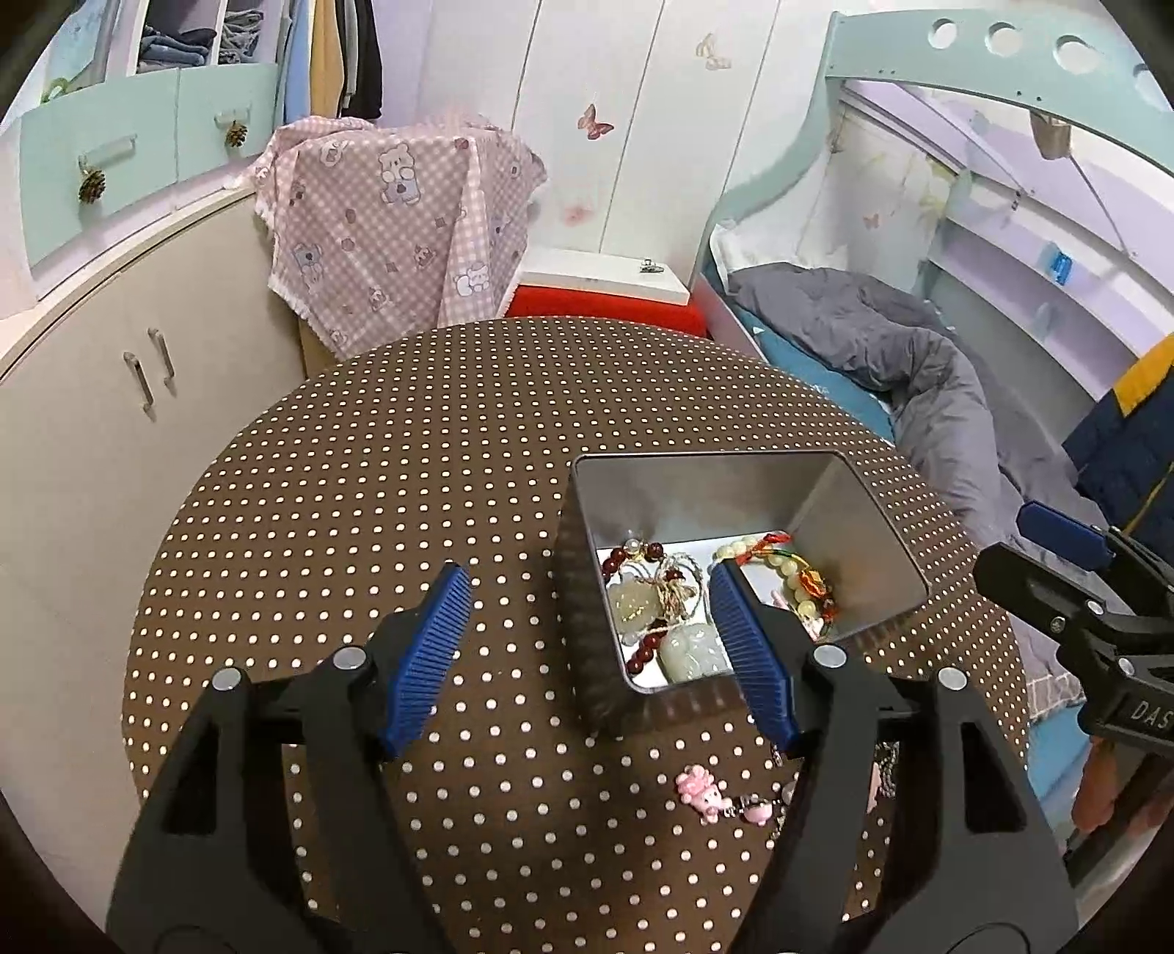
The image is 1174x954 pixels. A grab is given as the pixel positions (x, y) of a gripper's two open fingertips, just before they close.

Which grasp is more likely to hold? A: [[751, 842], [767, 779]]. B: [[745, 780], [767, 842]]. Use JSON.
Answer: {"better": "B", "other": "slips"}

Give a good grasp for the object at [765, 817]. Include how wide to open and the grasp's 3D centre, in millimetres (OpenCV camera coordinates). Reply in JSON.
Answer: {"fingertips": [[743, 784], [776, 836]], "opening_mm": 30, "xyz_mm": [68, 142, 130]}

